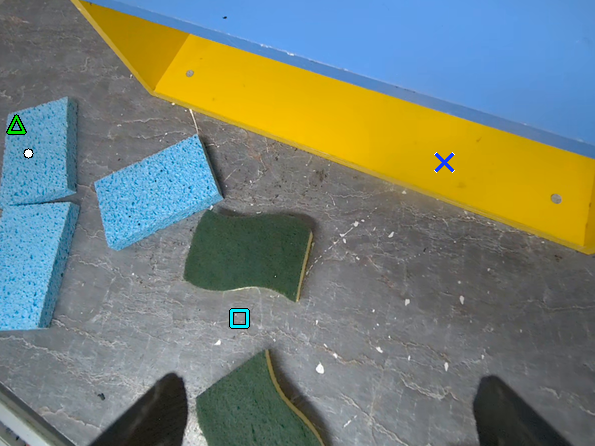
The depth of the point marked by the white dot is 41.6 cm.
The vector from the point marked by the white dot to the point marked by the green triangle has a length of 4.4 cm.
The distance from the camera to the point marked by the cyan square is 33.8 cm.
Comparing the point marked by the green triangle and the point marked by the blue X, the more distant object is the point marked by the green triangle.
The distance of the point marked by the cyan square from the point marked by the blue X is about 25.0 cm.
